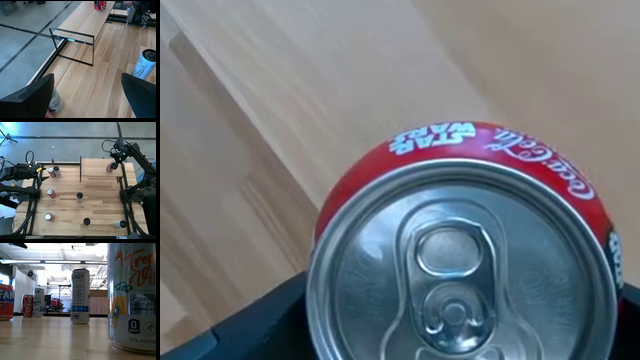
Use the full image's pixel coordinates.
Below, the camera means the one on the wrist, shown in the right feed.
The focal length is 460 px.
Input: Range to the red cola can at 460,295? Use a full sentence.
Output: The distance between the lens and the red cola can at 460,295 is 83 mm.
Input: How far must I translate sideways so my jaws align with the red cola can at 460,295? Use a full sentence.
Output: The TCP must translate sideways to align with the red cola can at 460,295, by 5 mm to the left.
